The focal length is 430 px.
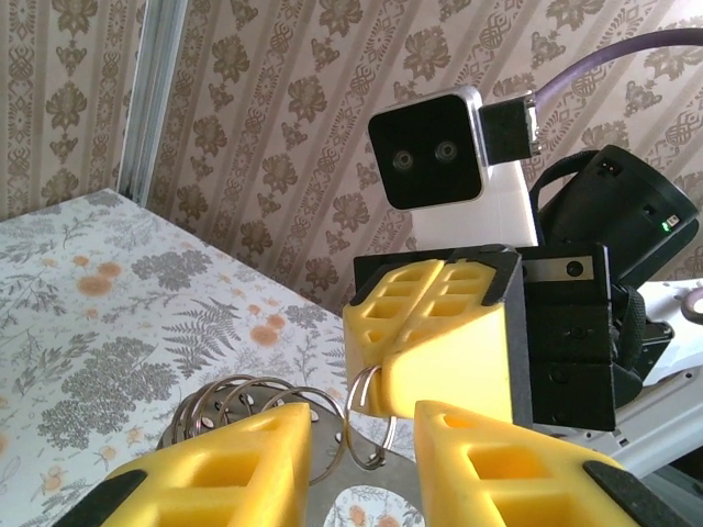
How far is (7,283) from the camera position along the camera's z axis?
1.704ft

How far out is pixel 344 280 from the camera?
78.5cm

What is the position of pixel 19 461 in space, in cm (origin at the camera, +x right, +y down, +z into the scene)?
(-30.0, 17.6, 37.9)

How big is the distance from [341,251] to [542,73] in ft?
1.349

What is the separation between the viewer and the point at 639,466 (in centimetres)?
40.2

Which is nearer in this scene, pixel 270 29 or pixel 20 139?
pixel 20 139

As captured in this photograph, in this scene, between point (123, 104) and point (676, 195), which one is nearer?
point (676, 195)

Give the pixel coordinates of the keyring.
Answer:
[348,423]

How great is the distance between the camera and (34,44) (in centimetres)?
52.3

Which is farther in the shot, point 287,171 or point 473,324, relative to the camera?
point 287,171

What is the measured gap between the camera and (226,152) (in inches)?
29.42

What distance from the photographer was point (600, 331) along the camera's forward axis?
0.153 metres

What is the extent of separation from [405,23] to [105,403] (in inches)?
23.87

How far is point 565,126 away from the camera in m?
0.595

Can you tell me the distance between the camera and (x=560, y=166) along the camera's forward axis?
245mm

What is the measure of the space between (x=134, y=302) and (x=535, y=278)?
21.89 inches

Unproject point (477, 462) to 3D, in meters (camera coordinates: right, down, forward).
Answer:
(0.021, 0.033, 0.072)

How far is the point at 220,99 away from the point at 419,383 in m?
0.720
